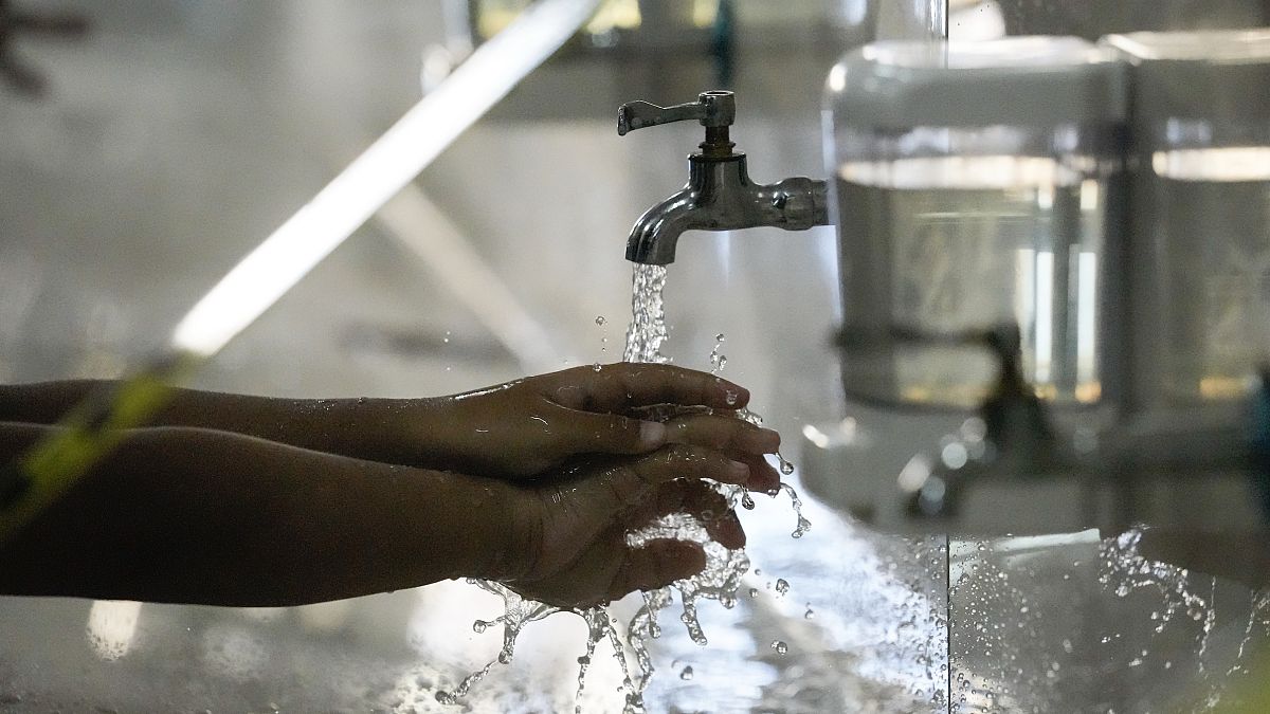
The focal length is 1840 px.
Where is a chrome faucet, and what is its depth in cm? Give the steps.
Location: (713, 185)
Edges: (617, 132), (828, 219)
Apparent size = sqrt((828 - 617)**2 + (219 - 132)**2) = 228 px
Physical size ~ 11.1 cm
Distance from the camera = focal length * physical size / apparent size = 1840 * 11.1 / 228 = 89.6 cm
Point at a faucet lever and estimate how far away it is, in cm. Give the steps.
Location: (697, 109)
Edges: (617, 119), (736, 107)
Apparent size = sqrt((736 - 617)**2 + (119 - 107)**2) = 120 px
Physical size ~ 5.6 cm
Distance from the camera = focal length * physical size / apparent size = 1840 * 5.6 / 120 = 85.9 cm
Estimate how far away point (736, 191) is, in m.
0.897
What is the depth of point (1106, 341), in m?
0.904
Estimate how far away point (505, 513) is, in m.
0.878
